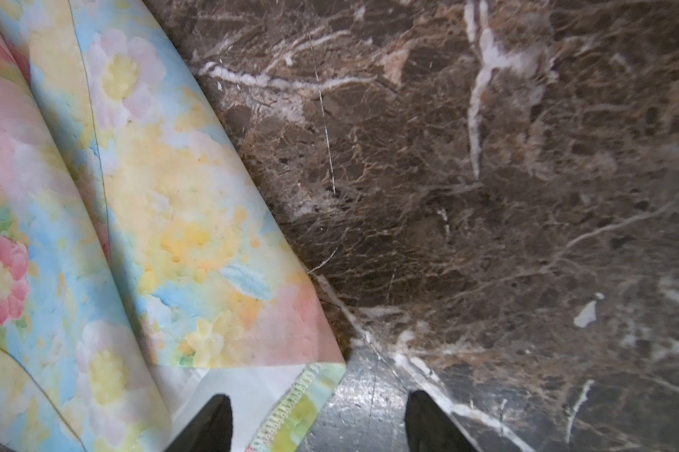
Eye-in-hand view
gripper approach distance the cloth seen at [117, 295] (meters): 0.06
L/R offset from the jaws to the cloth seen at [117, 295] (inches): left by 4
